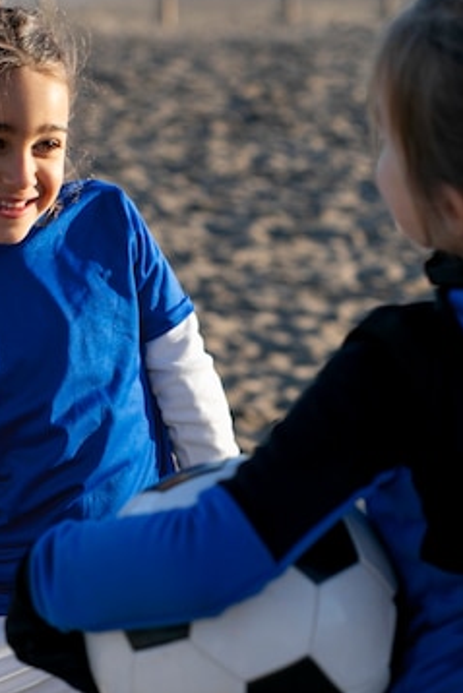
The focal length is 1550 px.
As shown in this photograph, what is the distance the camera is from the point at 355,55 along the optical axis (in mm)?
17500

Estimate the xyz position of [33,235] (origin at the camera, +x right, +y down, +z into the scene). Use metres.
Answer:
(-0.31, -0.17, 2.41)

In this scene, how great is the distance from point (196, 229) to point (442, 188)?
7.62 metres

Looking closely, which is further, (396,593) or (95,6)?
(95,6)

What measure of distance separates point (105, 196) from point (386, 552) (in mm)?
1000

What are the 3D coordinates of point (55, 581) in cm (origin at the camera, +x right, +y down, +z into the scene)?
(-18, 25, 161)

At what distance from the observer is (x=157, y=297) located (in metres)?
2.53

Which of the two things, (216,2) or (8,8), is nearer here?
(8,8)

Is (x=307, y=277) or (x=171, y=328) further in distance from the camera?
(x=307, y=277)

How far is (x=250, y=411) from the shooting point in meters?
5.87

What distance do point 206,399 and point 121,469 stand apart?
0.22 meters

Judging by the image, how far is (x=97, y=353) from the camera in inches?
95.1

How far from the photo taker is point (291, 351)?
678 cm

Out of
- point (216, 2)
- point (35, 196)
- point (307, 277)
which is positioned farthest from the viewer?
point (216, 2)

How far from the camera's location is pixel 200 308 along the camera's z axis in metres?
7.41

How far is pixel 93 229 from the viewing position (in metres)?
2.47

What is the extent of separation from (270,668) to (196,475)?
22 centimetres

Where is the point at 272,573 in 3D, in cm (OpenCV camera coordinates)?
(4, 23, 157)

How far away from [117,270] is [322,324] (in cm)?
477

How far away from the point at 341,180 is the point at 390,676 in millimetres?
9165

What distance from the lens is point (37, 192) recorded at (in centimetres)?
238

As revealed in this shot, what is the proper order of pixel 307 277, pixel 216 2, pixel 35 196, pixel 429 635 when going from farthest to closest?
1. pixel 216 2
2. pixel 307 277
3. pixel 35 196
4. pixel 429 635

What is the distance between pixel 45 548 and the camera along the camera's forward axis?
1.64 metres
